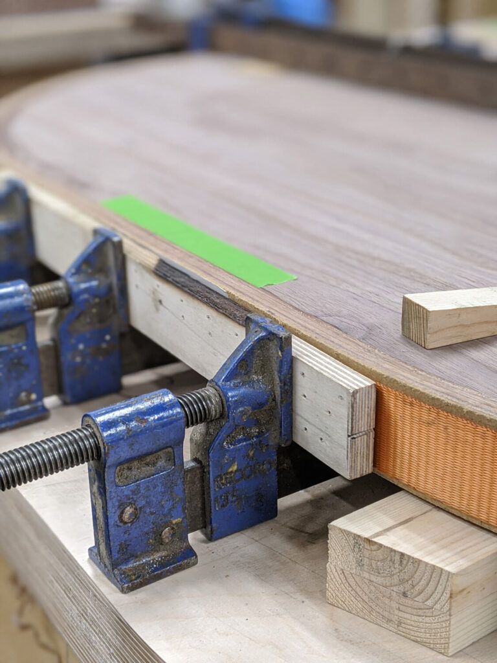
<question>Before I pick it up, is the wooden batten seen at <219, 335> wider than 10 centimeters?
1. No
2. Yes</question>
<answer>1</answer>
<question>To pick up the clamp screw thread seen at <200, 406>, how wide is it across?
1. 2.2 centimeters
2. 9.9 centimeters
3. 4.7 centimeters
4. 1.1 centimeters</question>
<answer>1</answer>
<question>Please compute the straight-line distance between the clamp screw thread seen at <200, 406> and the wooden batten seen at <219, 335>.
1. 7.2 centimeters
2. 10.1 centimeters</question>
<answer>2</answer>
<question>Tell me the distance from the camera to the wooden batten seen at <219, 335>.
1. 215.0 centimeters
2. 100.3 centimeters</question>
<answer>2</answer>
